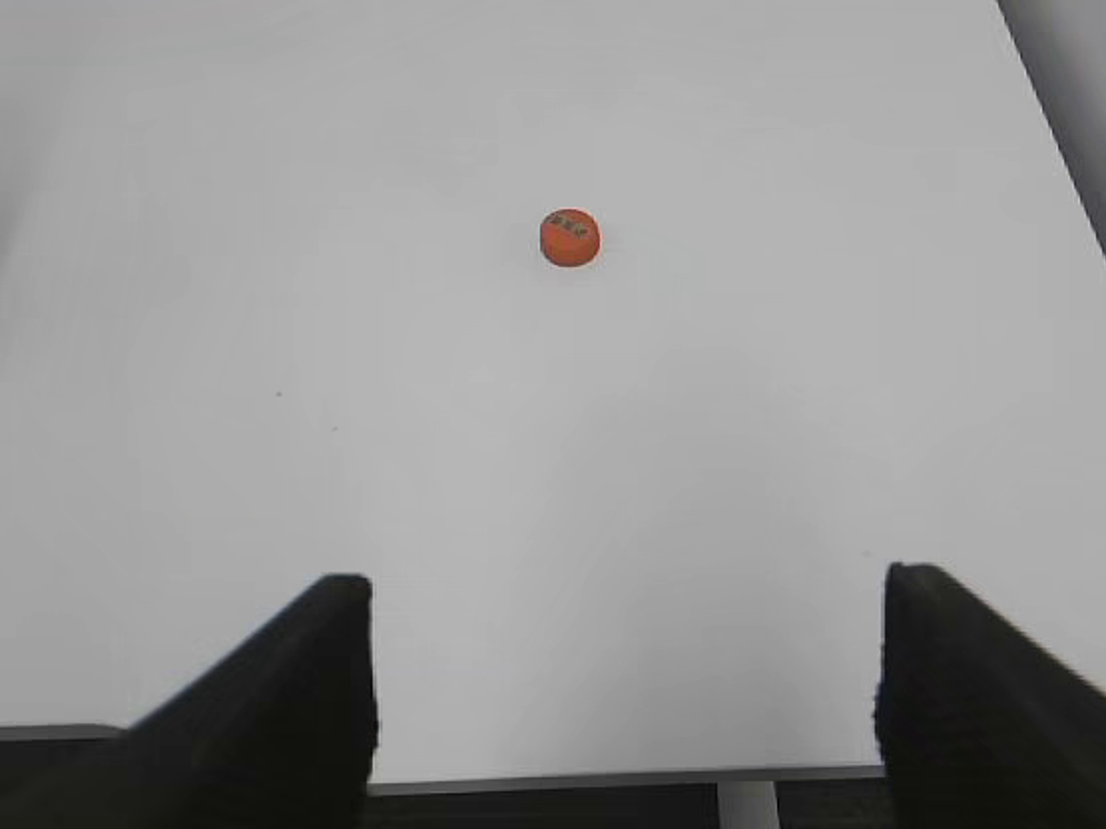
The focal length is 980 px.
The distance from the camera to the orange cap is 0.471 metres.
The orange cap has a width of 0.028 metres.
